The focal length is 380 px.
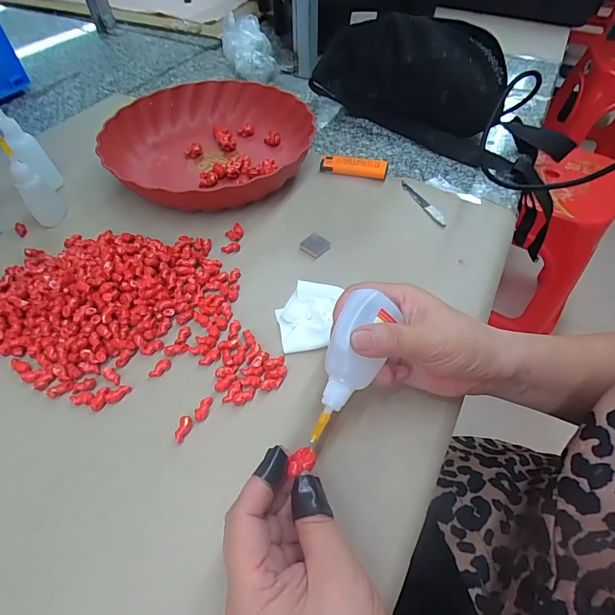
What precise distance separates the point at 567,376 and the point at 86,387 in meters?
0.36

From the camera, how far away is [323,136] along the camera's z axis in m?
0.52

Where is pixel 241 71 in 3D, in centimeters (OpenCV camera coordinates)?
(-10.8, -38.6, 61.3)

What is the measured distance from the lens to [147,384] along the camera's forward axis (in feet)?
0.97

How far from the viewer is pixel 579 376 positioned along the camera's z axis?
0.28 m

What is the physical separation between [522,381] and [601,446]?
6.2cm

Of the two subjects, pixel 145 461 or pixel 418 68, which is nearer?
pixel 145 461

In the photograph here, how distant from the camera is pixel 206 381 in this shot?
11.53 inches

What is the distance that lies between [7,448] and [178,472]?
0.13 metres

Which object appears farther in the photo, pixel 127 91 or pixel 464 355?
pixel 127 91

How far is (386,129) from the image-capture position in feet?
1.71

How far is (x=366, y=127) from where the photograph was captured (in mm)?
536

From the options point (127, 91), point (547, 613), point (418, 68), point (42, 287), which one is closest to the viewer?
point (547, 613)

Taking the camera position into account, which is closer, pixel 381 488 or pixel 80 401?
pixel 381 488

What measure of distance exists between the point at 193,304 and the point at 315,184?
0.21 m

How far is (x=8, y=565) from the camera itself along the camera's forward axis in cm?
22.6

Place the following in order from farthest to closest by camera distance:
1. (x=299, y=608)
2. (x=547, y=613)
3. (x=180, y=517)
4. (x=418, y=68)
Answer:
1. (x=418, y=68)
2. (x=180, y=517)
3. (x=547, y=613)
4. (x=299, y=608)

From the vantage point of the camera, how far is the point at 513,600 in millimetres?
216

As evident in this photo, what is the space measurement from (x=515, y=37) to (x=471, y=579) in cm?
101.0

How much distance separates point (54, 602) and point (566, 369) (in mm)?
360

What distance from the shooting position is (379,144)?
1.665 feet

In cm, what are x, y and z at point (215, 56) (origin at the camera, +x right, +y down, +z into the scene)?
(-17.3, -47.2, 70.4)

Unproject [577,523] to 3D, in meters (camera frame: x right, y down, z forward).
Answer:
(0.148, 0.119, 0.206)
